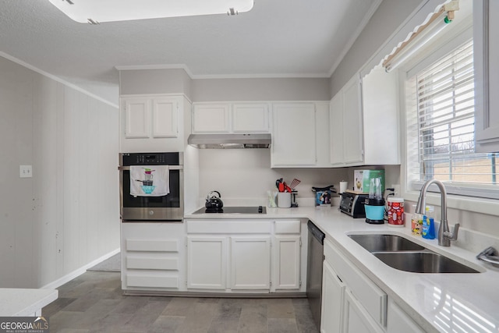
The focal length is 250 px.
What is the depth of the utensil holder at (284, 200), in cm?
293.8
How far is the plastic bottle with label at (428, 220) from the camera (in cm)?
151.3
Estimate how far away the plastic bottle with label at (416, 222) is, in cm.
160.7
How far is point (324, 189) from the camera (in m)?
3.05
